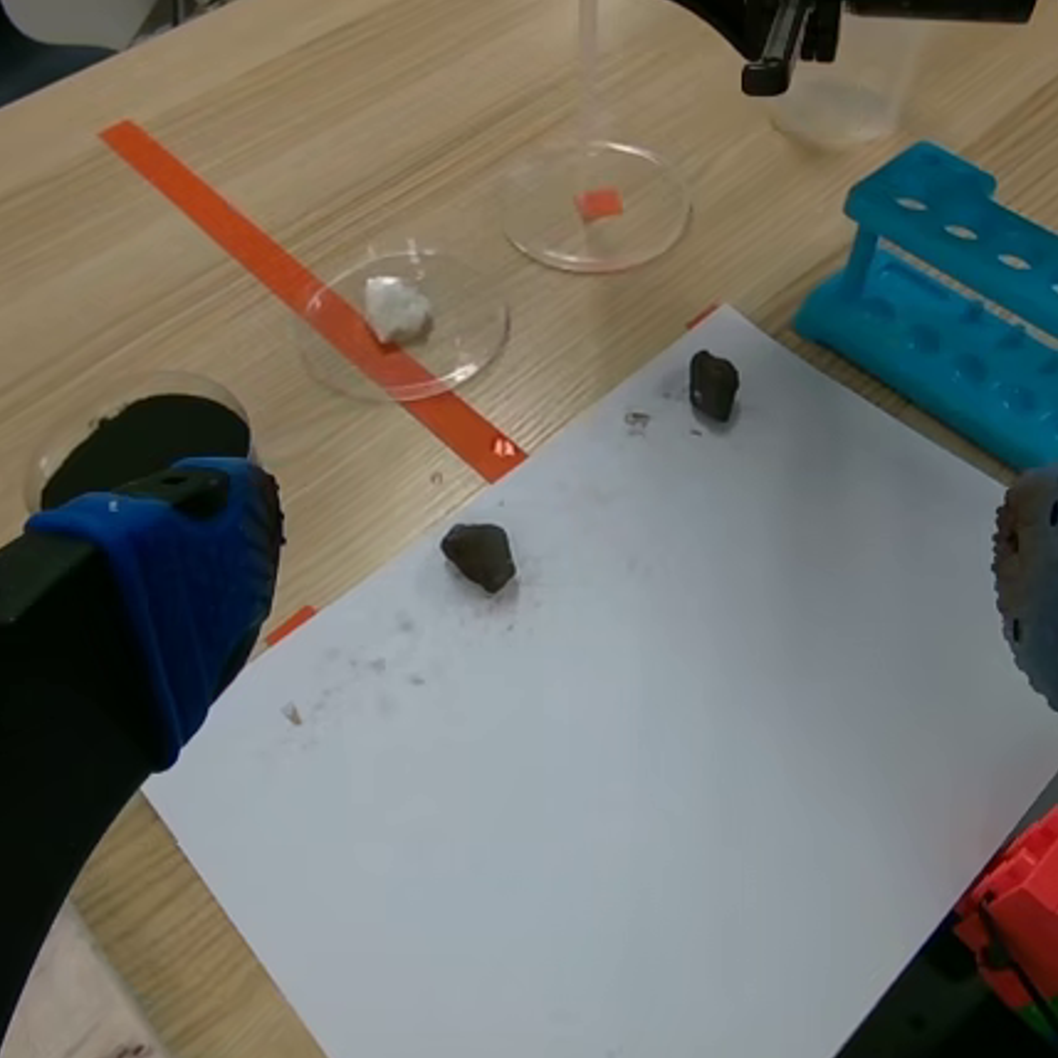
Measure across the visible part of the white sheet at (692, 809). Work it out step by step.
Actual size ≈ 21.1 cm
Opposite edges: (466, 510), (855, 1024)
Size in the image = √((855 − 466)² + (1024 − 510)²) = 645 px
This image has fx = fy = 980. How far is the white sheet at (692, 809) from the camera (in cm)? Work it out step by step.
Depth = focal length × actual size / size in the image = 980 × 21.1 / 645 = 32.1 cm
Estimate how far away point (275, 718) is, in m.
0.326
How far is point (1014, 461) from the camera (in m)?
0.372
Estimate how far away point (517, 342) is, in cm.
42.3
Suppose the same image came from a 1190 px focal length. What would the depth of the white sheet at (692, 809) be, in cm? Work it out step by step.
Depth = focal length × actual size / size in the image = 1190 × 21.1 / 645 = 38.9 cm
